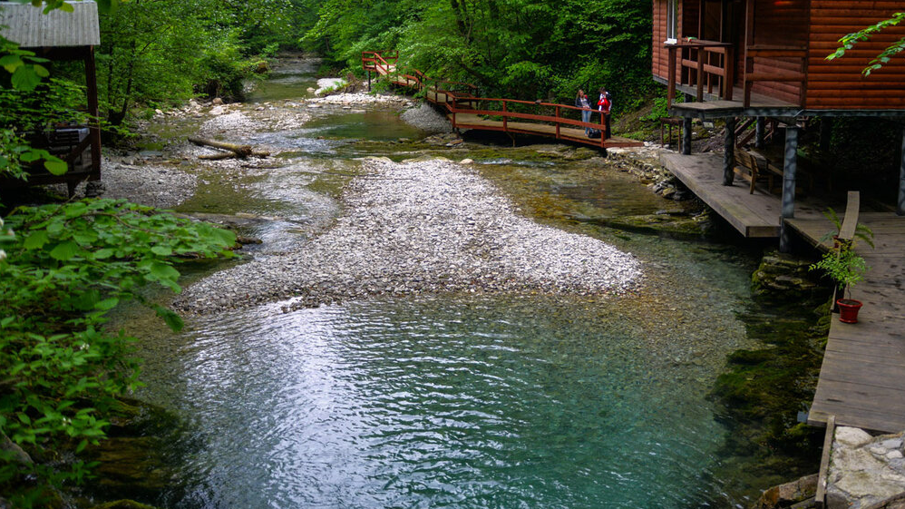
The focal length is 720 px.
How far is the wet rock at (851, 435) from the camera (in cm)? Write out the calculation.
Edges: (834, 433), (872, 439)
Physical size ≈ 31.5 cm
Apparent size = √((872 − 834)² + (439 − 433)²) = 38 px
Distance = focal length × physical size ÷ apparent size = 720 × 31.5 ÷ 38 = 596.8 cm
